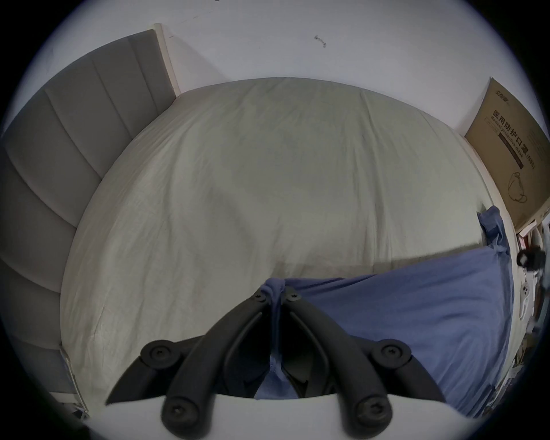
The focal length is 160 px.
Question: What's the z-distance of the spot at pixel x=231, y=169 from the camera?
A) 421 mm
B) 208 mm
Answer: B) 208 mm

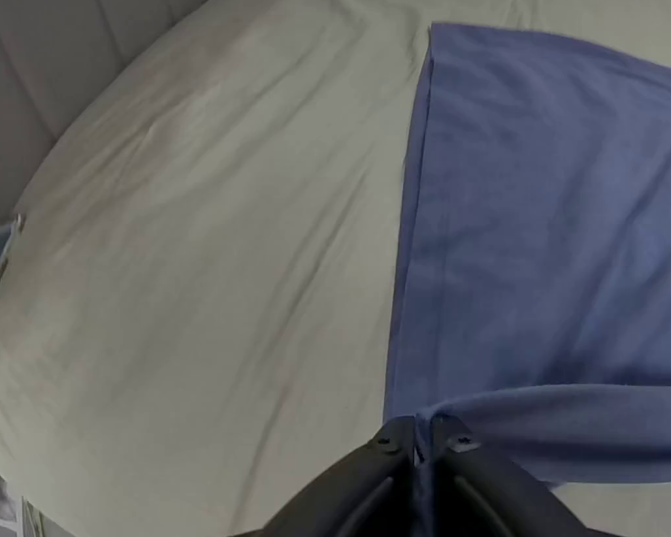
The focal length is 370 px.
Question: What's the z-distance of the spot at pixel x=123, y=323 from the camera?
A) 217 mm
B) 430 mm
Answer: A) 217 mm

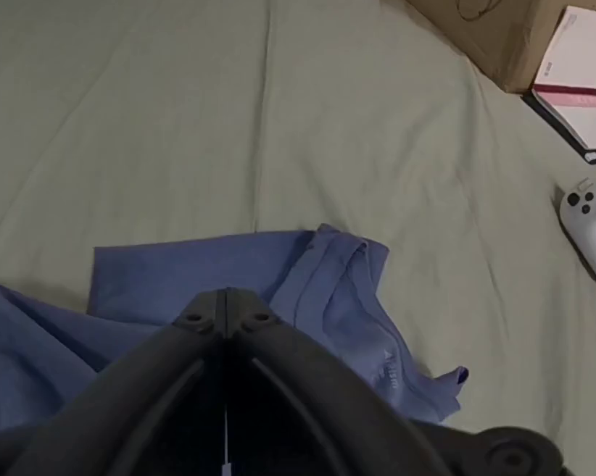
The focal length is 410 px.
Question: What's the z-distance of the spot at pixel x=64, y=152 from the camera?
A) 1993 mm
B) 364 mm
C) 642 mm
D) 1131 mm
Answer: B) 364 mm

